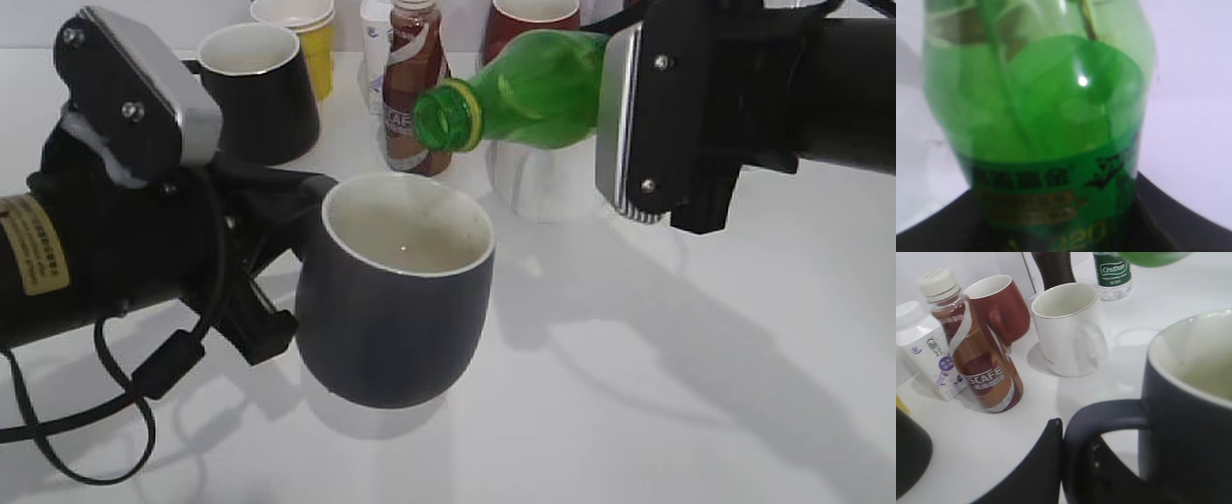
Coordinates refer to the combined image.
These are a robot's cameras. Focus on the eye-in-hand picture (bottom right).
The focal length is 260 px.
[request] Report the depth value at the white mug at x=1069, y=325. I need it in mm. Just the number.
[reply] 276
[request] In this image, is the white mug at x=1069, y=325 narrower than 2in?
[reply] no
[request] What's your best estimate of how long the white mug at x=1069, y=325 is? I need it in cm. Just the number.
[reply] 11.8
